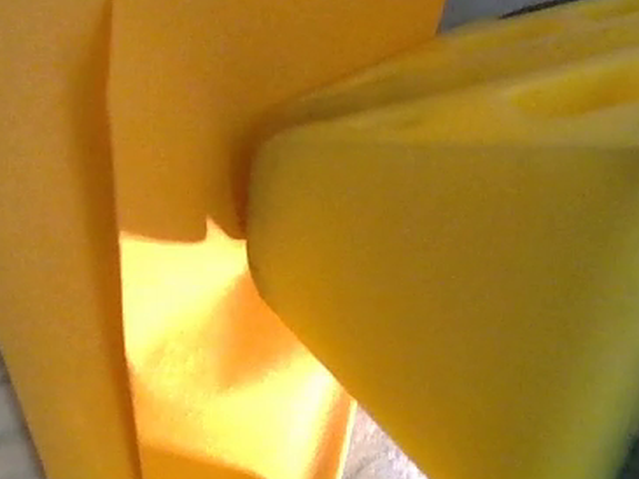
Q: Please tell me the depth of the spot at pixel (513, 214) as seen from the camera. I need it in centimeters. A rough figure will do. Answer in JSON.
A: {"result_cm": 4}
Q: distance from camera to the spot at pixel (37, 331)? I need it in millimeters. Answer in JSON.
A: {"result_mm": 59}
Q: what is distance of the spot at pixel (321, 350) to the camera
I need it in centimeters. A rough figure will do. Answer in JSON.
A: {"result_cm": 6}
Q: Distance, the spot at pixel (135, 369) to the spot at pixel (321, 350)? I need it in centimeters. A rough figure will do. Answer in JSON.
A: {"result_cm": 2}
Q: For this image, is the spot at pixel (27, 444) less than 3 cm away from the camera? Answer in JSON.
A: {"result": false}
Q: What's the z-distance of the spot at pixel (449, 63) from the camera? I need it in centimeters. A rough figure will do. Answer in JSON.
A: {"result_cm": 7}
